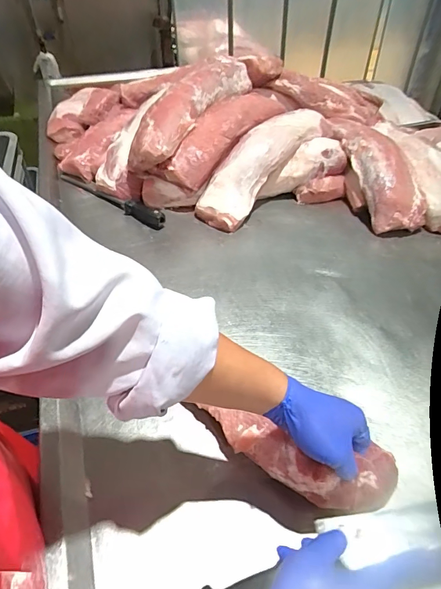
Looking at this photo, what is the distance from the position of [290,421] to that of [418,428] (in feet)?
0.909

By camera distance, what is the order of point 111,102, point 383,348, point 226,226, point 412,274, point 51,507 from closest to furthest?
point 51,507
point 383,348
point 412,274
point 226,226
point 111,102

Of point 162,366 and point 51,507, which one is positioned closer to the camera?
point 162,366

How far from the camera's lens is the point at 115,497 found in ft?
1.568

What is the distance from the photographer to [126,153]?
3.246ft

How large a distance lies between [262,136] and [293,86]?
0.309 meters

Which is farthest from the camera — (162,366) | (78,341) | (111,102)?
(111,102)

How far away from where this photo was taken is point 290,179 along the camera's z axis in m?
1.020

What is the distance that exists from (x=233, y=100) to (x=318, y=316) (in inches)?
26.76

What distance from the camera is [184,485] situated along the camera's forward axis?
491 millimetres

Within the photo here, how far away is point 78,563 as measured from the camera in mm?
414

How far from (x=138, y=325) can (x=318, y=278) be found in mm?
544

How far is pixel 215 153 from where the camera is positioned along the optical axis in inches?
37.43

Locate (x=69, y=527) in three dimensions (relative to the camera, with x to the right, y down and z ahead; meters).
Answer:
(-0.177, 0.273, 0.449)

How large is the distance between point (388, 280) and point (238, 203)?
38.4 cm

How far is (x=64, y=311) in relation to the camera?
0.270m

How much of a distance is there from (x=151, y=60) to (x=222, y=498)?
2679 mm

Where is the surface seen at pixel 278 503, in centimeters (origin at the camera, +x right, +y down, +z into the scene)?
(7.1, 25.6, 46.9)

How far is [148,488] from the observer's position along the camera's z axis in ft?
1.599

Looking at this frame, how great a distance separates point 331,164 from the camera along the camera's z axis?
1.009 meters

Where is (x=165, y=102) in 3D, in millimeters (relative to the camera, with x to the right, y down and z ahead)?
(-140, -489, 978)

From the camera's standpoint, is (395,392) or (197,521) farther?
(395,392)

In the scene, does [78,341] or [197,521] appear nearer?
[78,341]
